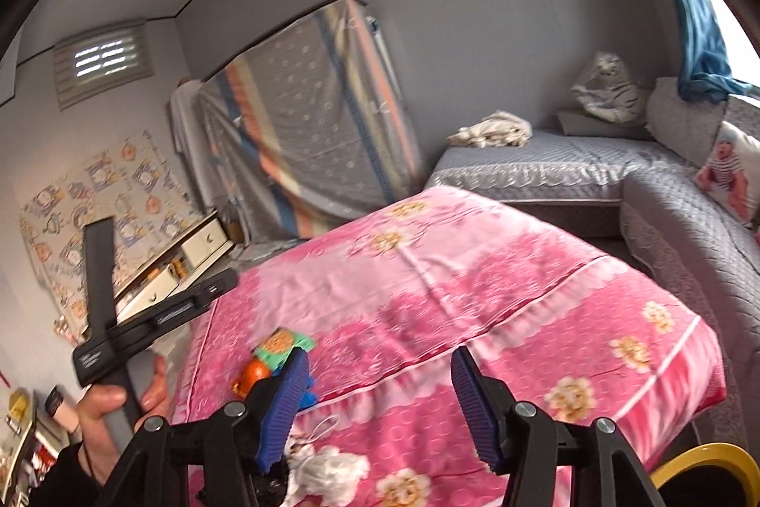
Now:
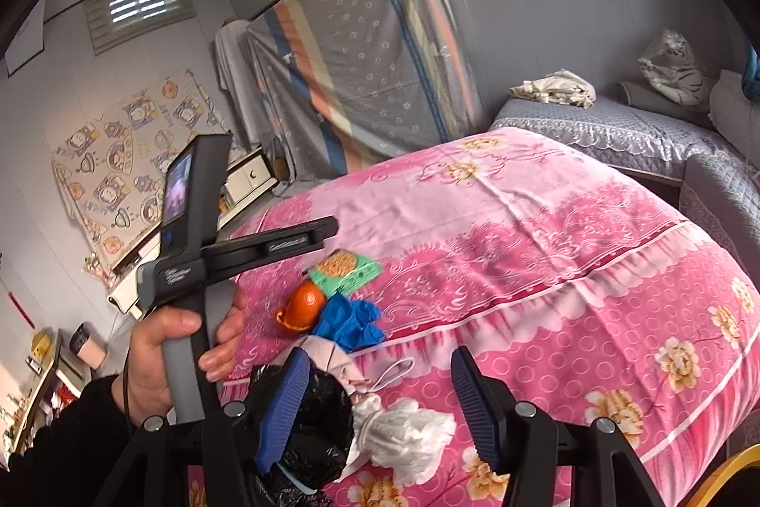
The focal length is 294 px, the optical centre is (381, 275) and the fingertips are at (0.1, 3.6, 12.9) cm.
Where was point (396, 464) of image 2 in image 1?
[322, 492]
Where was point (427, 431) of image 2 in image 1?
[342, 468]
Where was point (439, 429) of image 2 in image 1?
[352, 466]
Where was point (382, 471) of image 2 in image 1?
[317, 499]
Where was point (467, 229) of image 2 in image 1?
[386, 301]
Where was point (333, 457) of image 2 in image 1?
[275, 487]
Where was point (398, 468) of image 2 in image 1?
[324, 495]
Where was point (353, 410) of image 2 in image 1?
[292, 457]
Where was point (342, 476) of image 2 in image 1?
[289, 504]
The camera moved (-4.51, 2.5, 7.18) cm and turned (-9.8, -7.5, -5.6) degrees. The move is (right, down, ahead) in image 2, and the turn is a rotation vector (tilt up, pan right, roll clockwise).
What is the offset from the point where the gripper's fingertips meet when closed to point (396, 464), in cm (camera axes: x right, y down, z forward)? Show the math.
Same point in image 1: (322, 492)
Lens distortion: too large to triangulate
Depth by eye ~ 14.8 cm
Right of the camera ~ 0.9 cm
Down from the camera ~ 11.2 cm
From the fingertips = (right, down, depth) - fingertips = (0.9, 11.2, 14.8) - (0.1, 3.6, 12.9) = (0.8, 7.6, 1.9) cm
Would closing now pinch that exact spot? no
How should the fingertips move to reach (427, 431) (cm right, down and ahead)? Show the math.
Same point in image 1: (342, 468)
Lens distortion: too large to triangulate
Depth by eye ~ 15.6 cm
Right of the camera ~ 2.7 cm
Down from the camera ~ 9.3 cm
From the fingertips = (right, down, depth) - fingertips = (2.7, 9.3, 15.6) - (0.1, 3.6, 12.9) = (2.6, 5.7, 2.7) cm
Would closing now pinch that exact spot? no
